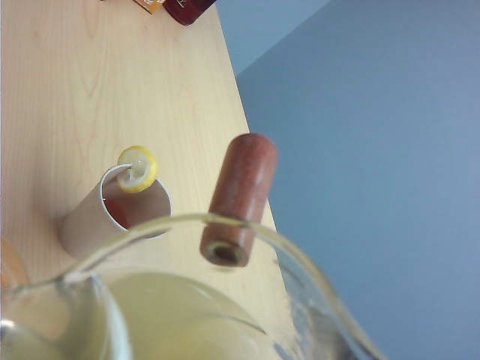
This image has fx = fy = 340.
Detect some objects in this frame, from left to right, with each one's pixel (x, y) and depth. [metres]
- white paper cup: [91, 224], 0.297 m
- lemon slice: [142, 174], 0.323 m

